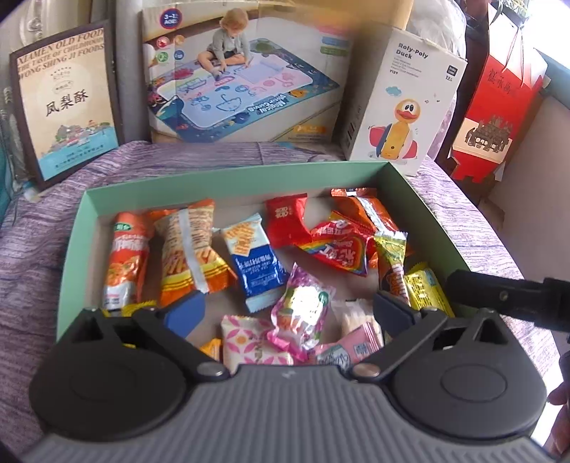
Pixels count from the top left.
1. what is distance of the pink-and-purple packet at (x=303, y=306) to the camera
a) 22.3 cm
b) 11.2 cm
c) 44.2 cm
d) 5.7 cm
a
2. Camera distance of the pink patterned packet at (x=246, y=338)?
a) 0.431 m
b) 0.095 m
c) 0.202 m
c
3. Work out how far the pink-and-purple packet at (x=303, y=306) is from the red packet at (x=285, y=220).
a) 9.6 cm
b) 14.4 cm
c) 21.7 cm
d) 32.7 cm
a
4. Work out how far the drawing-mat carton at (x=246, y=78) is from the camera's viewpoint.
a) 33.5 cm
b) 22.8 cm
a
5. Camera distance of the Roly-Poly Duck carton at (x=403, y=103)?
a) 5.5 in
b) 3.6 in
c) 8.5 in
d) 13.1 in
d
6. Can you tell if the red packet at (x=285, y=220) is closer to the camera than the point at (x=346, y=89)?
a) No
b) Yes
b
